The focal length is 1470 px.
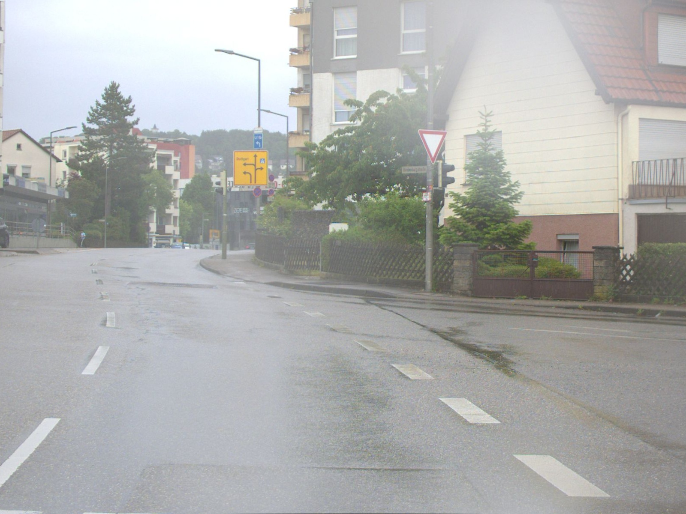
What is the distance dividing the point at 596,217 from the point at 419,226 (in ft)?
15.7

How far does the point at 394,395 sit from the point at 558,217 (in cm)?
2275

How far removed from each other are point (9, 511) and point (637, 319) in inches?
711

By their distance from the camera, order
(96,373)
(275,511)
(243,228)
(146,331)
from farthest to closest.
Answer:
1. (243,228)
2. (146,331)
3. (96,373)
4. (275,511)

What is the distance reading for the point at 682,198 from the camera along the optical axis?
31546mm

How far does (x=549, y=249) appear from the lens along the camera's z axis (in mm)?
32308

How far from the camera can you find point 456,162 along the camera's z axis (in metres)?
39.1

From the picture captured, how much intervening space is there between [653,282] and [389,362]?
1392 centimetres

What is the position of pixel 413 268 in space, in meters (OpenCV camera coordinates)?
(1.60, 0.26, 33.13)

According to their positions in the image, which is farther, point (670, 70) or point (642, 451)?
point (670, 70)

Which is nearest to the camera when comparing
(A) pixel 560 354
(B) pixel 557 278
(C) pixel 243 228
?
(A) pixel 560 354

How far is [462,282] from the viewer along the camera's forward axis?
3187 cm

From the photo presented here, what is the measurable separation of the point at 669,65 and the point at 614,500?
87.8ft

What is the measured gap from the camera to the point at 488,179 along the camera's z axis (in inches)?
1274

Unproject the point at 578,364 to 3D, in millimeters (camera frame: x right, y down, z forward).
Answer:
(2563, 1166, 16010)

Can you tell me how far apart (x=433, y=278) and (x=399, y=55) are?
3194 centimetres

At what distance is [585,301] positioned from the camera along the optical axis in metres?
29.2

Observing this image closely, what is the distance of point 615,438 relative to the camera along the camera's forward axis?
35.8 ft

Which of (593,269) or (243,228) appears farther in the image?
(243,228)

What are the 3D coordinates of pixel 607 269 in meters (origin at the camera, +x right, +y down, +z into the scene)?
(6.05, 0.28, 33.64)

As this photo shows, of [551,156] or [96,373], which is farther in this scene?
[551,156]

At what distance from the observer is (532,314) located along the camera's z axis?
25.1 meters

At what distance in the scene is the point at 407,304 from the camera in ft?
90.4
